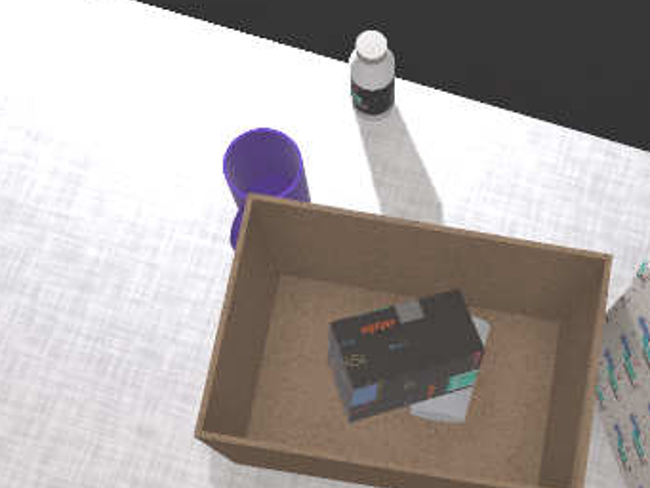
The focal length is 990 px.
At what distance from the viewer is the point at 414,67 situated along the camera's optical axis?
1.703m

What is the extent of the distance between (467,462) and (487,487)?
0.668 ft

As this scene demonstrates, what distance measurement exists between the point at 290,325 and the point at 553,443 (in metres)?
0.290

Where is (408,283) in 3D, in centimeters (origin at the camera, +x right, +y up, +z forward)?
(8.3, -3.8, 95.8)

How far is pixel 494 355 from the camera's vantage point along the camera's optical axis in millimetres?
980

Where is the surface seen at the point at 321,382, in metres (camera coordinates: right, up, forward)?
(-0.003, -0.138, 0.982)

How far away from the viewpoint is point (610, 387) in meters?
0.885

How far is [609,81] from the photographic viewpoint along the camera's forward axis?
1.524 meters

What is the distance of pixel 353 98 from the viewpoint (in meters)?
1.045

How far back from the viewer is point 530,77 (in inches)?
62.87

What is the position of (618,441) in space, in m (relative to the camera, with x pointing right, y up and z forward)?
(0.282, -0.189, 0.912)

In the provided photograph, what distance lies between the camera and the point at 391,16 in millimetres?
1574

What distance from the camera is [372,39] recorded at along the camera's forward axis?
0.963 metres

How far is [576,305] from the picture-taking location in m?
0.894
